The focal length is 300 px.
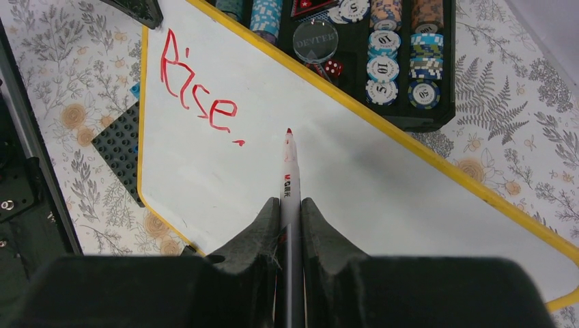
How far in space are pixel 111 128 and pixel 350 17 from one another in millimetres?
366

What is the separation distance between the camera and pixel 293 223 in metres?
0.12

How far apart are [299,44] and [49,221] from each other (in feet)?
1.41

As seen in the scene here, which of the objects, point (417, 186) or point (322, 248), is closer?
point (322, 248)

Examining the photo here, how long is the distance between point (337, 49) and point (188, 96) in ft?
0.69

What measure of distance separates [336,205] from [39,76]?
0.52 meters

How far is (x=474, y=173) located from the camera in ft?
1.28

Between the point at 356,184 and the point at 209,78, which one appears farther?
the point at 209,78

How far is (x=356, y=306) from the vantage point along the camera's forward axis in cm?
3.5

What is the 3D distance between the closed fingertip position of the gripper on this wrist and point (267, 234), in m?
0.05

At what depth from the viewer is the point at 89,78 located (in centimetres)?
45.3

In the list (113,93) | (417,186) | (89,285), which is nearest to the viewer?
(89,285)

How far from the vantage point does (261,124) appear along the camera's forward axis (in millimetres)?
225

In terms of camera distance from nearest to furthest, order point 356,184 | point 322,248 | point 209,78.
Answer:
point 322,248 < point 356,184 < point 209,78

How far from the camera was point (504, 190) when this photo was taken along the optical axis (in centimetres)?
38.3

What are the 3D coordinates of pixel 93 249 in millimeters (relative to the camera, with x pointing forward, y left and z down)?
(409, 278, 115)

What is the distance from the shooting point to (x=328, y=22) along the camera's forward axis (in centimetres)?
37.5

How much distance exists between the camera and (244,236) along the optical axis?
0.09m

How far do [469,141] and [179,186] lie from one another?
0.37 m

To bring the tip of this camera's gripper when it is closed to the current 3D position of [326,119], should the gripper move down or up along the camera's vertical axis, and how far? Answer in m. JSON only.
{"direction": "up", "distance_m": 0.050}

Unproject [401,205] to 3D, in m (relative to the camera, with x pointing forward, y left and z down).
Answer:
(0.200, -0.074, 0.026)

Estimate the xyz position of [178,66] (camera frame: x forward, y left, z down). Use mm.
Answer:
(240, 93, -82)

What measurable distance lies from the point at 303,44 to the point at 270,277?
34.5cm

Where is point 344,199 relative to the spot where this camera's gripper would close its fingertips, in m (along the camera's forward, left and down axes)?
(0.070, -0.040, 0.005)

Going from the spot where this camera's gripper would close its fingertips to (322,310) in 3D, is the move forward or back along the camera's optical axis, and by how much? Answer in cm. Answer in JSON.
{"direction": "back", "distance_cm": 9.3}

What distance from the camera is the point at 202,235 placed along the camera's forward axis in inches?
13.67

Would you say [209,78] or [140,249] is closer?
[209,78]
